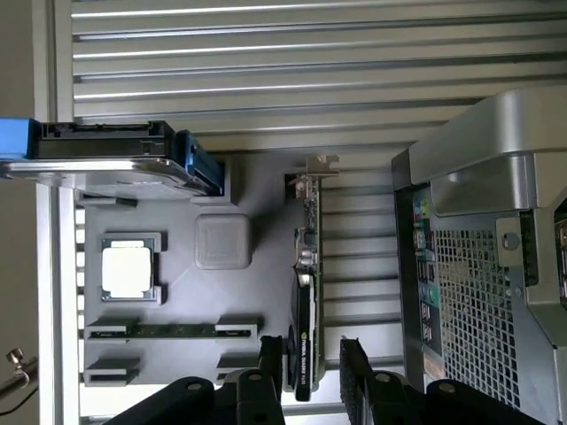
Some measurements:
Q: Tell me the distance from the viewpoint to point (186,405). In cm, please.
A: 8.5
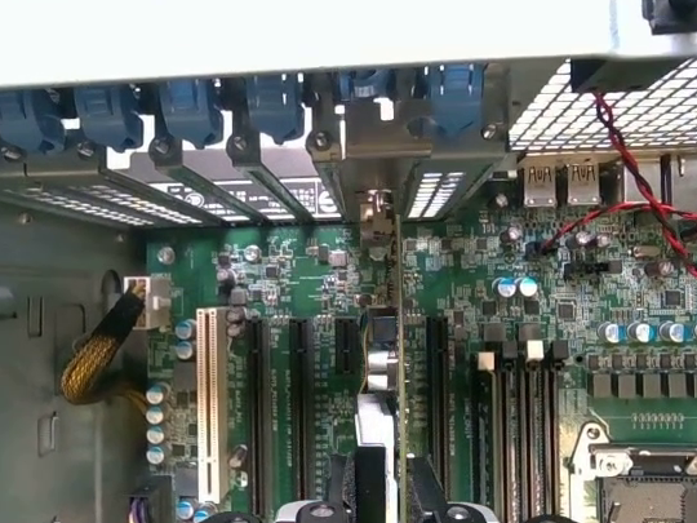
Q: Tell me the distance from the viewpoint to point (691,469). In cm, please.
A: 21.7
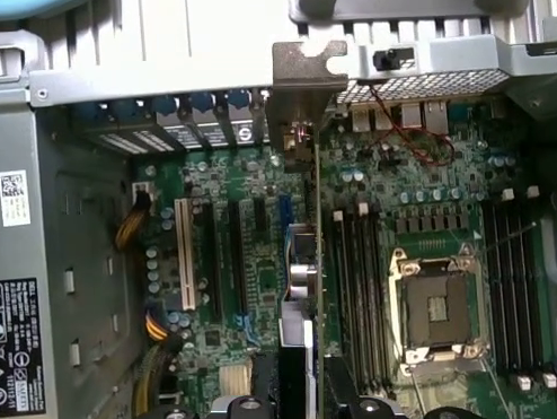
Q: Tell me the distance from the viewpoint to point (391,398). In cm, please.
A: 35.8
